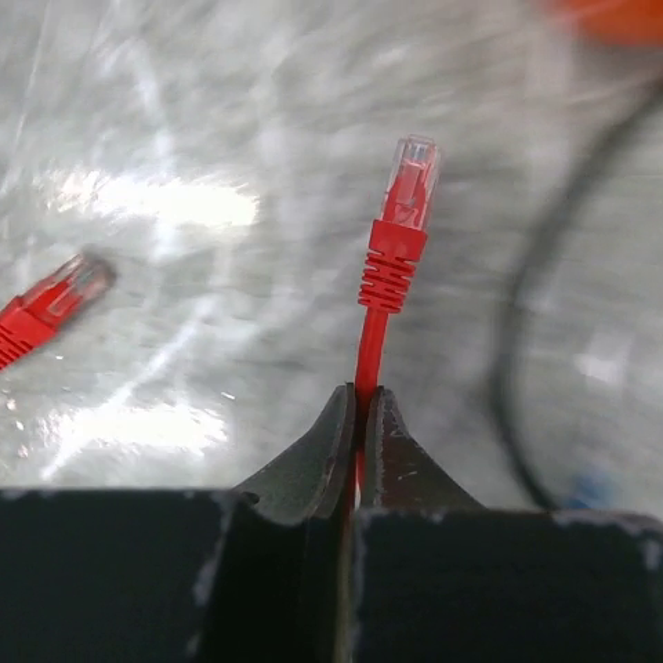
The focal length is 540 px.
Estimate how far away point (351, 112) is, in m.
0.17
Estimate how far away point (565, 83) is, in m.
0.18
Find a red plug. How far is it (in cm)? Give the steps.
Position in the image: (35, 316)
Opposite edges: (10, 301), (40, 344)
Size in pixels = √((40 − 10)² + (344 − 301)²) = 52 px
True size ≈ 1.5 cm
Depth = focal length × true size ÷ size in pixels = 540 × 1.5 ÷ 52 = 15.6 cm
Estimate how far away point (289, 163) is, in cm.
16.8
